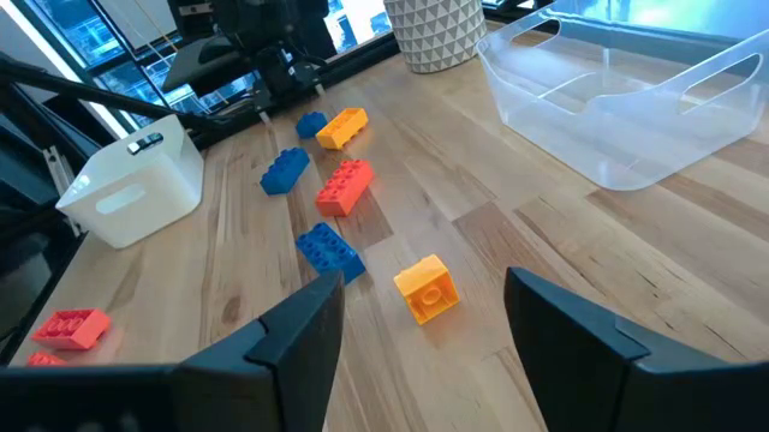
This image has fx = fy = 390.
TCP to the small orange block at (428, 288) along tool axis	11.6 cm
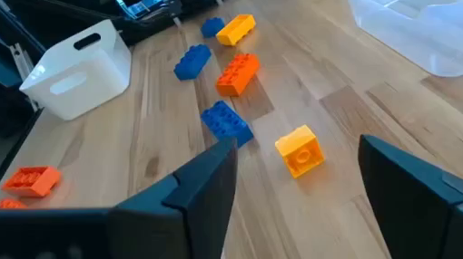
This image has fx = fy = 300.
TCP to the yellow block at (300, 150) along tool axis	11.6 cm
